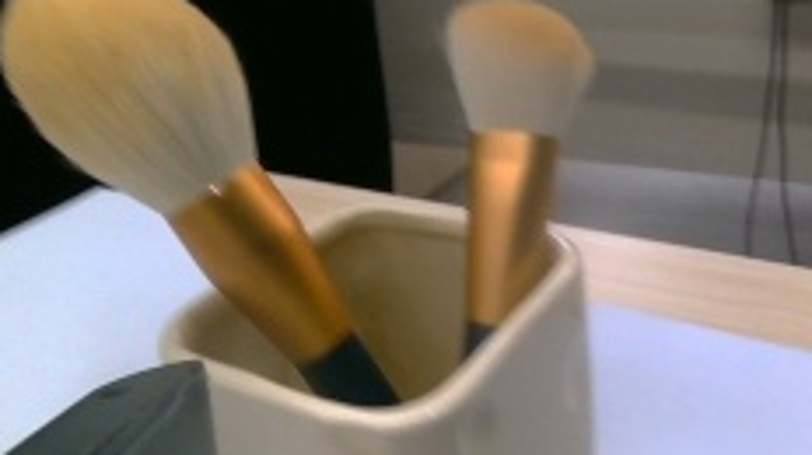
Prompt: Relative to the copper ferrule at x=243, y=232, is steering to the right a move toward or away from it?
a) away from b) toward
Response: a

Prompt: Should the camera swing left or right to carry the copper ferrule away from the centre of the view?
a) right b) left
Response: a

